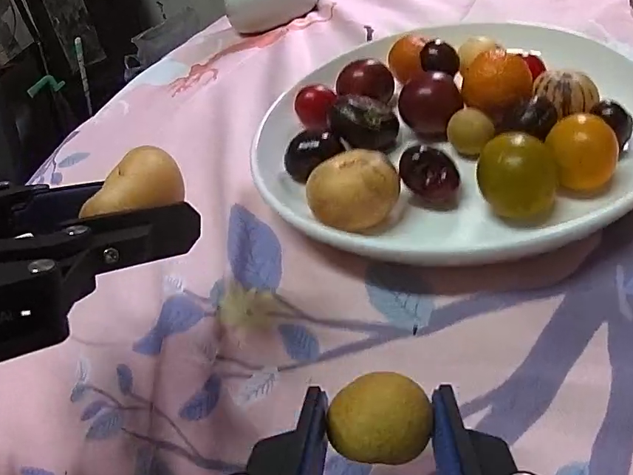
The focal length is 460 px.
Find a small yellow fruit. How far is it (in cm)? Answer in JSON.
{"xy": [380, 417], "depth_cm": 10.9}
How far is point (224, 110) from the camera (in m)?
0.386
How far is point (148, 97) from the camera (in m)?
0.485
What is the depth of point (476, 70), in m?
0.242
